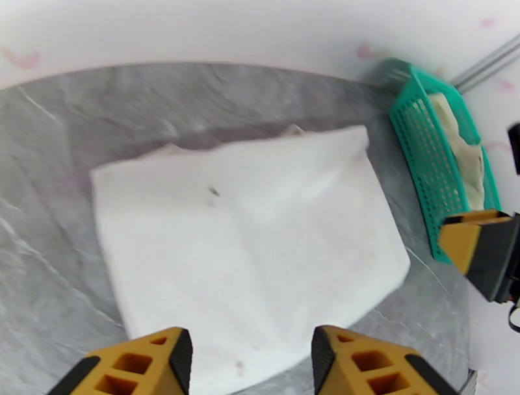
The side of the image the white garment @ (247, 244) must move toward to reach the basket @ (432, 164) is the right.
Judged by distance to the camera, the white garment @ (247, 244) versus the basket @ (432, 164) is closer.
Along the image's vertical axis, the basket @ (432, 164) is displaced from the white garment @ (247, 244) in this direction: up.
